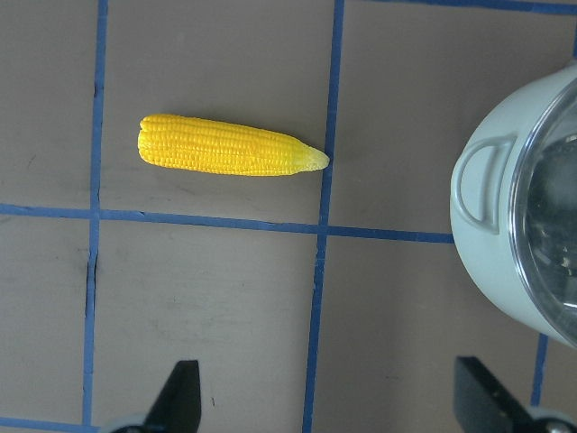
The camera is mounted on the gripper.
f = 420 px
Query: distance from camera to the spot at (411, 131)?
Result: 42.2 centimetres
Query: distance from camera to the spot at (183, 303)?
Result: 44.0 centimetres
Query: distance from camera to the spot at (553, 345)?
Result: 43.4 centimetres
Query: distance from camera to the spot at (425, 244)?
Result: 43.0 centimetres
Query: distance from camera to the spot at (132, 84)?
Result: 42.5 centimetres
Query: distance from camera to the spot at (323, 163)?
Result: 40.2 centimetres
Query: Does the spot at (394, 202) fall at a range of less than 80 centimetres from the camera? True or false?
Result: True
